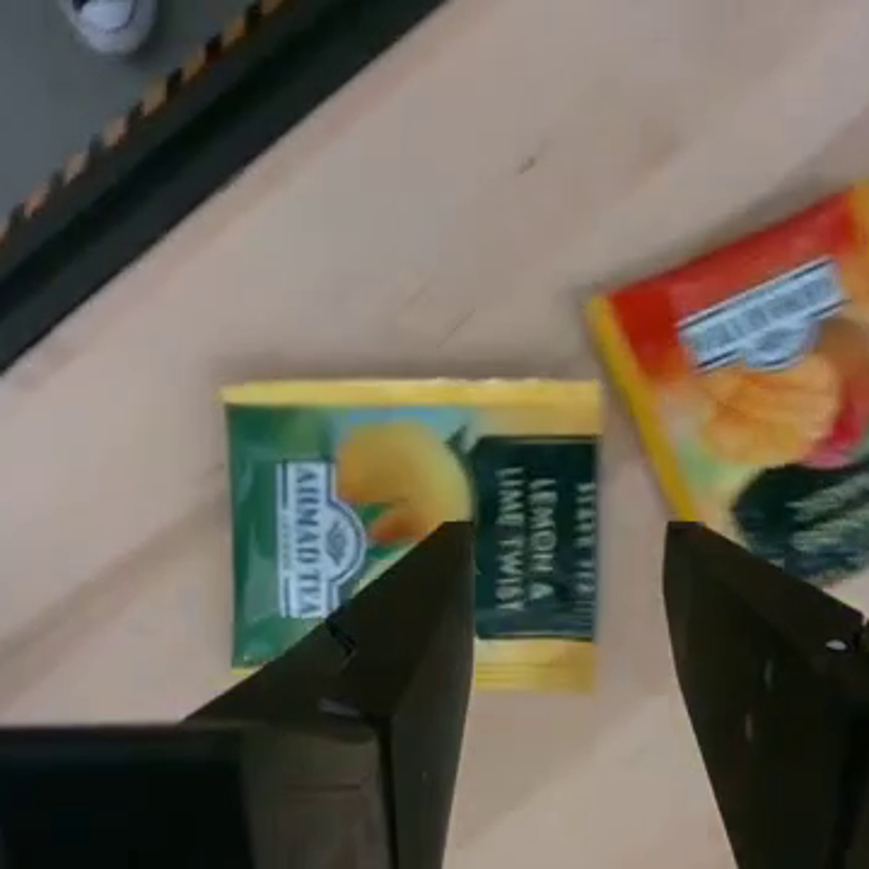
1. If this photo were flipped top to bottom, would the orange-red sachet @ x=800, y=385 appear to the right or left of the green-yellow sachet @ x=380, y=464?
right
2. In the horizontal range covered by the green-yellow sachet @ x=380, y=464 and the orange-red sachet @ x=800, y=385, is the green-yellow sachet @ x=380, y=464 at the left or right end?
left
